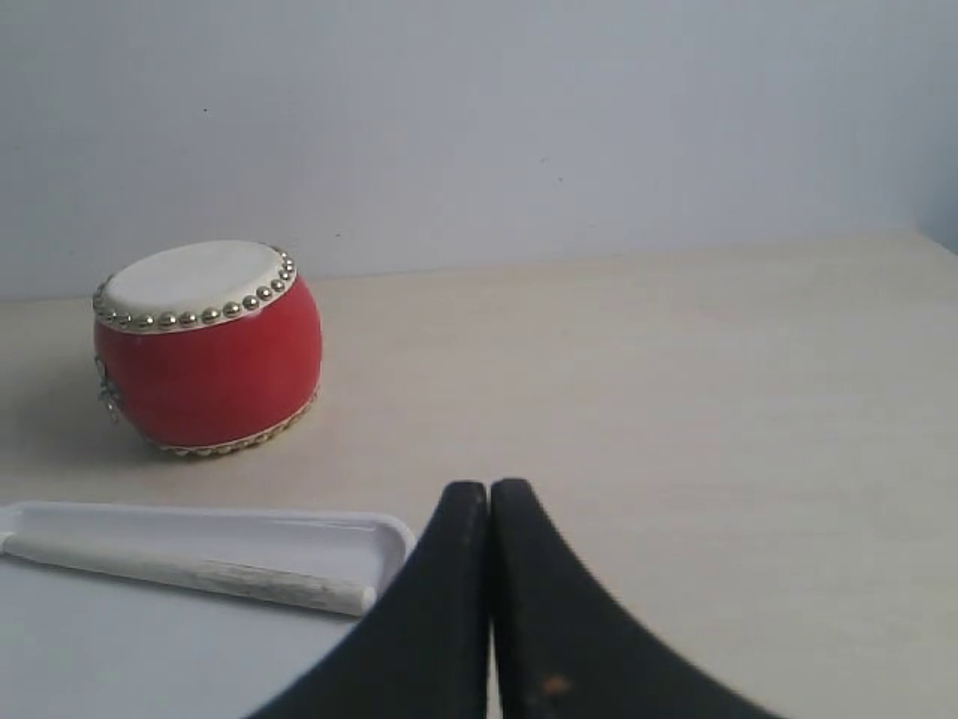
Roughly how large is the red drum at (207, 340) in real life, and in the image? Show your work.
Real span ≈ 13.7 cm
Endpoints: (198, 245), (219, 452)
Apparent span = √((219 - 198)² + (452 - 245)²) = 208 px
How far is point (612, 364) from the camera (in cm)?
52.9
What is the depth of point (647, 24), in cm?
60.2
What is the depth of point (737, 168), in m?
0.664
